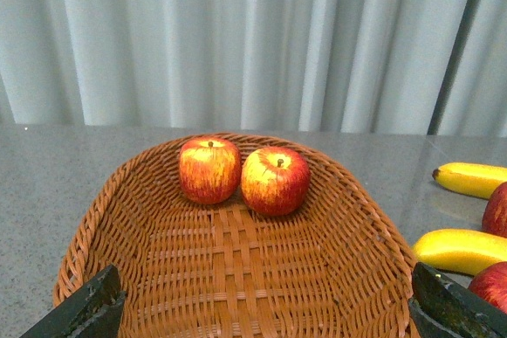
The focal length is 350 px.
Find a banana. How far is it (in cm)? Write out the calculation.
Position in the image: (469, 179)
Opposite edges: (468, 194), (471, 163)
Apparent span = √((471 - 468)² + (194 - 163)²) = 31 px
Physical span ≈ 4.0 cm
Depth = focal length × physical span / apparent span = 350 × 4.0 / 31 = 45.2 cm
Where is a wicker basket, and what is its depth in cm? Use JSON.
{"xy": [250, 306], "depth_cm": 27.0}
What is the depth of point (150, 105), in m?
0.68
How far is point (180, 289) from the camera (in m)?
0.28
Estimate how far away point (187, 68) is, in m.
0.62
